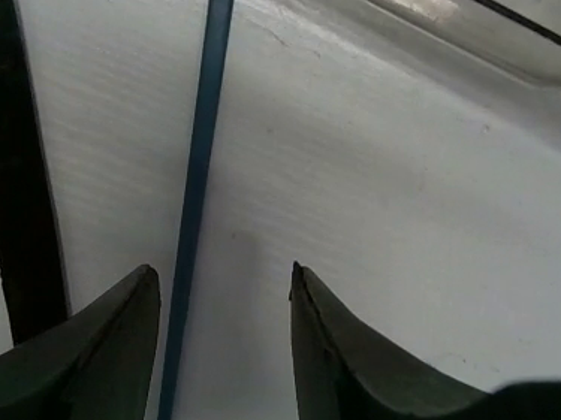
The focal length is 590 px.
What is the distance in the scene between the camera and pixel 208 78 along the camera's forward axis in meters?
0.167

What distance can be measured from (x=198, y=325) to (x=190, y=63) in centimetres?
8.2

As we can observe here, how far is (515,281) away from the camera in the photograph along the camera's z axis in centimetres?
19.4

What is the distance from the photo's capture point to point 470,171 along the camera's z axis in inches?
7.16

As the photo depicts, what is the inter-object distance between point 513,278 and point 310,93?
0.090 metres

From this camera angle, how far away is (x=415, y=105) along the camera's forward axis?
0.175 meters

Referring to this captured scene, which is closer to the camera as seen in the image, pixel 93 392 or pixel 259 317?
pixel 93 392

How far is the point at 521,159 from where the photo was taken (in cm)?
18.2

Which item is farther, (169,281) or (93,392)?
(169,281)

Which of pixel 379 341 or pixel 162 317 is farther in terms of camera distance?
pixel 162 317

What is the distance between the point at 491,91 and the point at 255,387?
0.120 metres

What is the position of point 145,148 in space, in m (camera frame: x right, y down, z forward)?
(-0.040, -0.018, 0.171)

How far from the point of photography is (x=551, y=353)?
0.666 ft

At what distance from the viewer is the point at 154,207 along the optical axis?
0.176 metres

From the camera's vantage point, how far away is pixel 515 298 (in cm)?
19.6

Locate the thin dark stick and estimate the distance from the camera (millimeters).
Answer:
[189,239], 180 millimeters

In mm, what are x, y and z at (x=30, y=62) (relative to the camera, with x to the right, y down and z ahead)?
(-70, -42, 161)

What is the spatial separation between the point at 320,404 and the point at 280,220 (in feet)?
0.313
